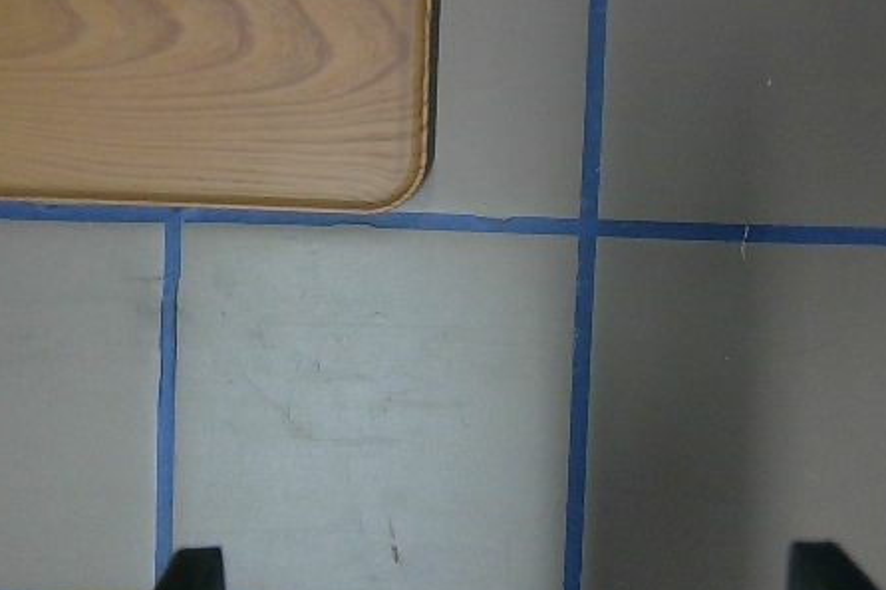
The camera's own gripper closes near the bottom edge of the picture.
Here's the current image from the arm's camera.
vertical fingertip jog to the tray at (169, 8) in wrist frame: 149 mm up
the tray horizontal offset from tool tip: 163 mm to the left
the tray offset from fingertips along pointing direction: 390 mm
